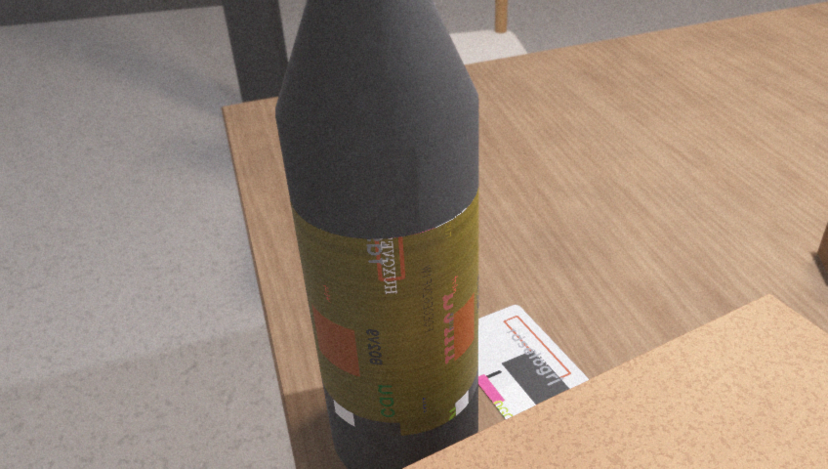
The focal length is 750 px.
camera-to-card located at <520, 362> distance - 16.5in.
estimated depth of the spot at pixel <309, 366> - 16.8in.
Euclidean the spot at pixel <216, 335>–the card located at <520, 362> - 51.2in.
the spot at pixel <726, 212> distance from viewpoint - 20.7in.
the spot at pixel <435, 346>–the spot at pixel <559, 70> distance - 19.2in.
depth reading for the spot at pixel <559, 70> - 28.7in.
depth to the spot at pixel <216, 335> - 63.6in.
